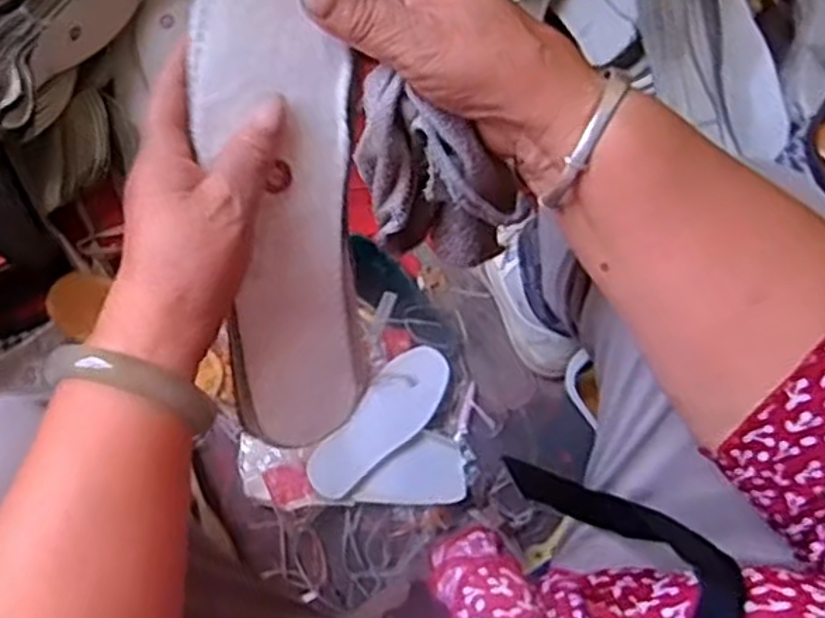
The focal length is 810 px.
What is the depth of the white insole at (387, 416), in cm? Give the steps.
Edges: (441, 354), (320, 497)
Actual size ~ 18.2 cm
Apparent size = sqrt((441 - 320)**2 + (497 - 354)**2) = 187 px
Distance = focal length * actual size / apparent size = 810 * 18.2 / 187 = 78.8 cm
